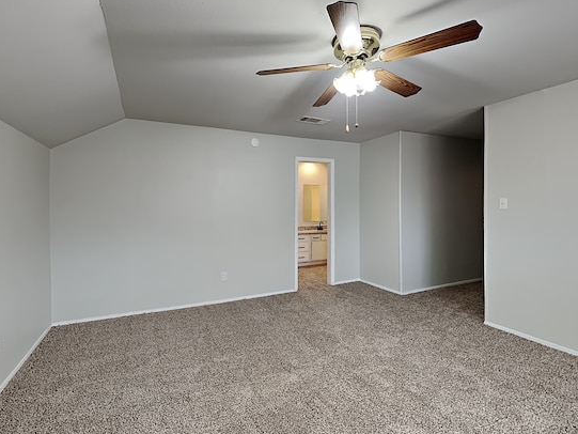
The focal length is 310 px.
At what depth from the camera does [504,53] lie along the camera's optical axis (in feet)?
7.27

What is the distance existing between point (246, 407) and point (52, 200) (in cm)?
304

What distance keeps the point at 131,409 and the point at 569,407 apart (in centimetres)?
289

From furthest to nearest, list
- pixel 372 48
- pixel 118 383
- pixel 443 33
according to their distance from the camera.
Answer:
1. pixel 118 383
2. pixel 372 48
3. pixel 443 33

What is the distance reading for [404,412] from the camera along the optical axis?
2092mm

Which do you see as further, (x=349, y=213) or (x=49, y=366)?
(x=349, y=213)

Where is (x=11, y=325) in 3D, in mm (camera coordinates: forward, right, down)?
(2373, -2241, 871)

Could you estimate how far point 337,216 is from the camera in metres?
5.18

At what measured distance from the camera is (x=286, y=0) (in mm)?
1531

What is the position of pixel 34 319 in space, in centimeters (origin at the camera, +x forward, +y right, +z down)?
(286, -246, 98)

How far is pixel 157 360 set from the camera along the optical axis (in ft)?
8.79

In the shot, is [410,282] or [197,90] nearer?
[197,90]

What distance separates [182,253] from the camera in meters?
4.00

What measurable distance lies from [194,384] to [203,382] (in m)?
0.07

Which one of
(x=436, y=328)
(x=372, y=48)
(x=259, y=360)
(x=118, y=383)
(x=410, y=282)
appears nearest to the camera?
(x=372, y=48)

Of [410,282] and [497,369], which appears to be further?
[410,282]

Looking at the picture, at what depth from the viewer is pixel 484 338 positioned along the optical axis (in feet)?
10.7

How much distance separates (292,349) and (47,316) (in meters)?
2.67

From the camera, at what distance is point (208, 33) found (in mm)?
1800

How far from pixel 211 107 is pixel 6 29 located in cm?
192

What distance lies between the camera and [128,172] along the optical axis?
3659 millimetres

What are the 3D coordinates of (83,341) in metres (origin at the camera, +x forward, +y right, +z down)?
(2.99, -2.05, 1.24)

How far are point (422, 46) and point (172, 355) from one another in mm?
2984
